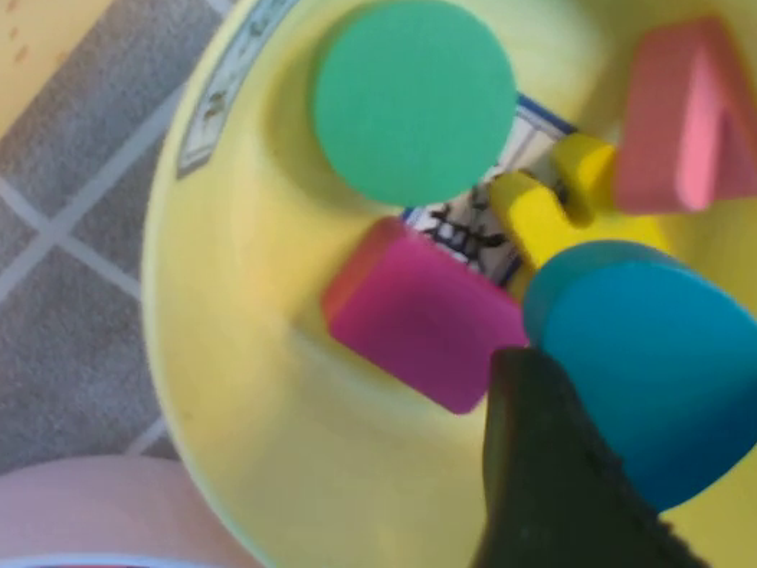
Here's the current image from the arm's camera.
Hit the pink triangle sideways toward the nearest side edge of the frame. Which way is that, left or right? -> Right.
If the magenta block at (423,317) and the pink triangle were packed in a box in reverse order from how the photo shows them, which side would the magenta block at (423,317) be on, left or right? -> Right.
